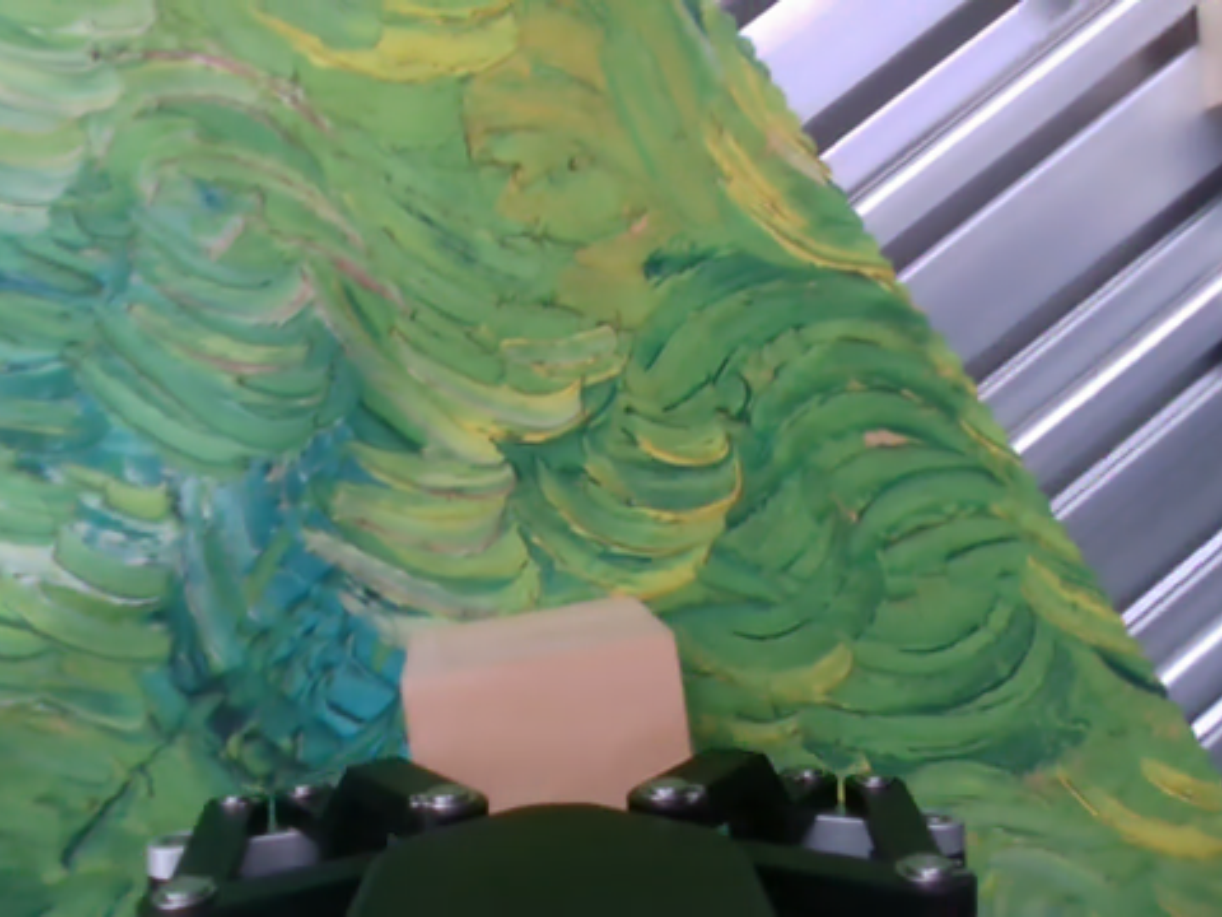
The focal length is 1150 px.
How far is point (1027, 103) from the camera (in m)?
0.324
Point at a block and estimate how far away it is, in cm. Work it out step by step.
Pixel: (546, 689)
Endpoints: (410, 733), (680, 693)
Size in pixels = √((680 - 410)² + (733 - 693)²) = 273 px
Real size ≈ 5.9 cm
Depth = focal length · real size / size in pixels = 1150 · 5.9 / 273 = 24.9 cm
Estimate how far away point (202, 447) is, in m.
0.294
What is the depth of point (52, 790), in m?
0.291
